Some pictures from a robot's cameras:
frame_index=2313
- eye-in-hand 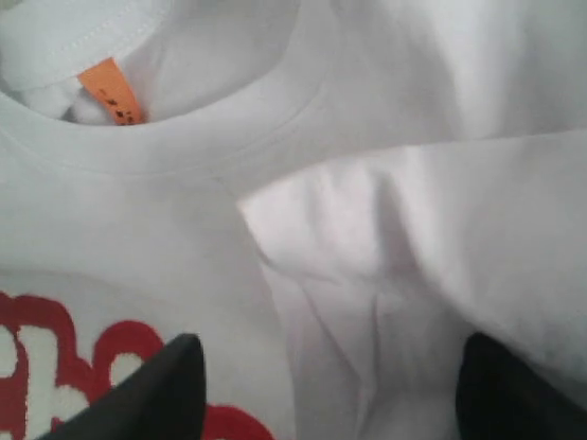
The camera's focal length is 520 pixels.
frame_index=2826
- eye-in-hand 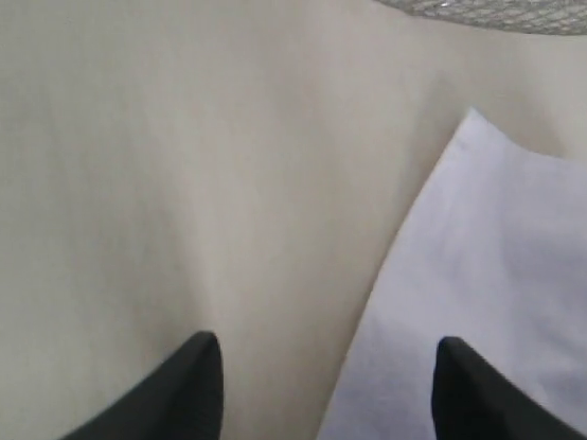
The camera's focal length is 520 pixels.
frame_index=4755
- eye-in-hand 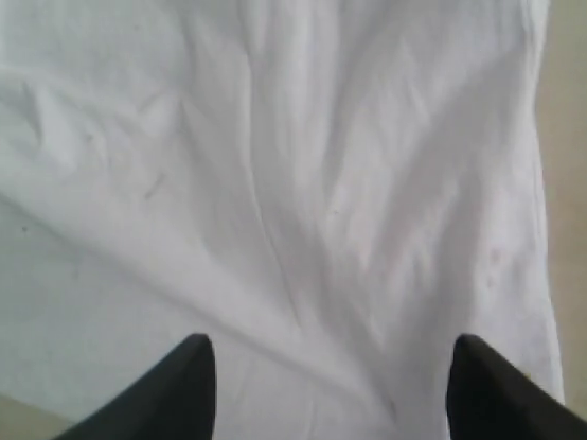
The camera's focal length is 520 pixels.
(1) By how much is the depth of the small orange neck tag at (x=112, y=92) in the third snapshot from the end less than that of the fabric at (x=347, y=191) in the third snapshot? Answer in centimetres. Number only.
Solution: 3.4
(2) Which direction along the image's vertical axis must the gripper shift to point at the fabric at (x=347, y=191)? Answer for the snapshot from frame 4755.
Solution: up
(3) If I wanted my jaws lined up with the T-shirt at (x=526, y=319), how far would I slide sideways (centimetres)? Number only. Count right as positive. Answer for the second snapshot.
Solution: 6.1
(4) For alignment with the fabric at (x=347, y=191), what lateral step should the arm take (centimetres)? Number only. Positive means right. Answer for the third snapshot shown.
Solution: 0.7
